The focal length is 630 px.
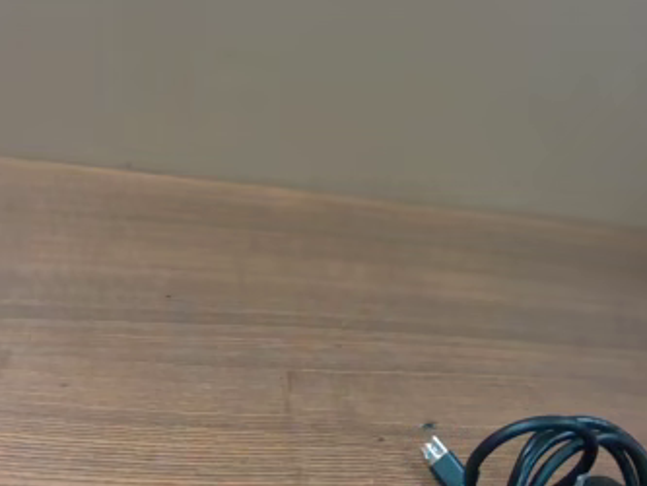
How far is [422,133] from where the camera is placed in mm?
631

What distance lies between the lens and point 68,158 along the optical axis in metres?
0.587

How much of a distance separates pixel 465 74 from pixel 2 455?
0.503m

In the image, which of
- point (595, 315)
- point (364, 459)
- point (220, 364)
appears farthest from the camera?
point (595, 315)

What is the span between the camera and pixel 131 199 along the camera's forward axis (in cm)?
54.4

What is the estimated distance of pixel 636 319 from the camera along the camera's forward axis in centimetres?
54.0

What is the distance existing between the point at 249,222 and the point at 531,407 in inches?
10.80

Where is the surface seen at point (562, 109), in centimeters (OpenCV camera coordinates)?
(23.3, -13.0, 64.2)

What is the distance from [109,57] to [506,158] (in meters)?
0.396

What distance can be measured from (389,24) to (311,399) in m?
0.358

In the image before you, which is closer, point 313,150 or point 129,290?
point 129,290

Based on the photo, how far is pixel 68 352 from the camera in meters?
0.359

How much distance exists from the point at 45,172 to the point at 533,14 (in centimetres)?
46.4

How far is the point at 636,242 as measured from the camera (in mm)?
694

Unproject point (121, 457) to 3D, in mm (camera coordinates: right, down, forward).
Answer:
(-100, 106, 301)

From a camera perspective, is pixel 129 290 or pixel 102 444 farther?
pixel 129 290

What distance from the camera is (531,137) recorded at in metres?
0.653

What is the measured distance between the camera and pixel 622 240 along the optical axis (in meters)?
0.686

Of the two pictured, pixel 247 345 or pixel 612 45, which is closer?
pixel 247 345

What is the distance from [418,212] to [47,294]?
37.1 cm

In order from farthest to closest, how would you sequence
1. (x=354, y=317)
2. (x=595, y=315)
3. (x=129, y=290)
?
(x=595, y=315), (x=354, y=317), (x=129, y=290)

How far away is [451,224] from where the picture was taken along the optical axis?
2.079ft

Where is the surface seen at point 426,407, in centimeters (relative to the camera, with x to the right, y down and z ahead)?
(6.2, 10.0, 38.5)
